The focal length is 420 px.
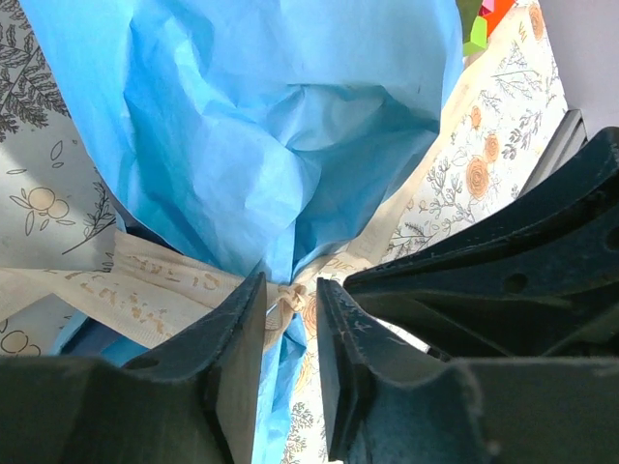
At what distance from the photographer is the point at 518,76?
0.446m

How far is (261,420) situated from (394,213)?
191mm

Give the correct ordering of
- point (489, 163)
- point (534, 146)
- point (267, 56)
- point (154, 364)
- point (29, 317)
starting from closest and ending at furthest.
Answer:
point (154, 364) → point (267, 56) → point (29, 317) → point (489, 163) → point (534, 146)

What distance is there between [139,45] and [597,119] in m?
0.605

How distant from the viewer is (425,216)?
1.136 ft

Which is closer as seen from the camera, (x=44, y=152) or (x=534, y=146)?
(x=44, y=152)

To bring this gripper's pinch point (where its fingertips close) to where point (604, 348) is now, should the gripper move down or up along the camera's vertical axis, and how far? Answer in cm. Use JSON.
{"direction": "down", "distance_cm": 1.8}

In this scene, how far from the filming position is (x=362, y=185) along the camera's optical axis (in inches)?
7.43

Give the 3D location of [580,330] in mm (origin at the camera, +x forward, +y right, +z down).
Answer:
(135, 87, 32)

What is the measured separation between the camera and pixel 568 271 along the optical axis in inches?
4.90

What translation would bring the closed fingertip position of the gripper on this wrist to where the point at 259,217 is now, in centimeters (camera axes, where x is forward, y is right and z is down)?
(0.6, -1.2, -2.6)

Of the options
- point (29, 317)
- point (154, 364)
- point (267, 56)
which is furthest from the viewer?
point (29, 317)

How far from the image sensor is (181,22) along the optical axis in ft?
0.460

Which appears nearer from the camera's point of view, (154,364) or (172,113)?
(154,364)

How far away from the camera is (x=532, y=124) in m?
0.469

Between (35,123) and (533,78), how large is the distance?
19.14 inches

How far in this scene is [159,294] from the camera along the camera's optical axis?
16.9 centimetres

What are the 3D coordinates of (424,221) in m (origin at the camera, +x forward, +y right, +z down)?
(0.345, 0.094, -0.008)

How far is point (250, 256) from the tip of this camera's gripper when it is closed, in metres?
0.024

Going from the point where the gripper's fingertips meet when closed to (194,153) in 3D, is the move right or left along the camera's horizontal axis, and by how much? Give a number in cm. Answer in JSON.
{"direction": "left", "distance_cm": 3.4}

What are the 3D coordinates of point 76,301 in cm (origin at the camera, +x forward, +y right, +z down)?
(15.9, -9.1, 2.7)

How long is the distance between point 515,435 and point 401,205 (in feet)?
0.998

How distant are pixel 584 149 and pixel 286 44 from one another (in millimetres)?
106

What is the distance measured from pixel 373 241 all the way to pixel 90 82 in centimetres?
21.8

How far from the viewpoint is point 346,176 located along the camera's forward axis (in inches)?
7.42

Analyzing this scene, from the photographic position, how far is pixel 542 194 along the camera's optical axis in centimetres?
14.8

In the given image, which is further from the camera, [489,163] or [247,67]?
[489,163]
